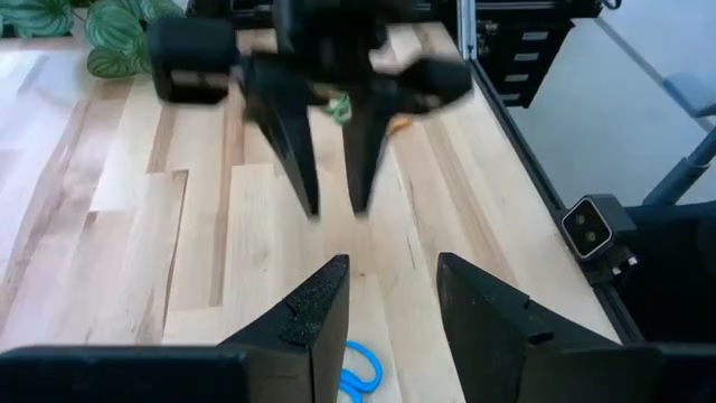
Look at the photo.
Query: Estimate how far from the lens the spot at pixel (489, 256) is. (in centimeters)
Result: 33.2
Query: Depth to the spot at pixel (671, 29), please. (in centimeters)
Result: 220.2
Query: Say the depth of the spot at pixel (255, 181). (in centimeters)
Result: 37.3
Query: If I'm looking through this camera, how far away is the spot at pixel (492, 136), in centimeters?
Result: 43.0
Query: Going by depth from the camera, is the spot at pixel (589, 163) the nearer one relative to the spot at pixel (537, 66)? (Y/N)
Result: N.
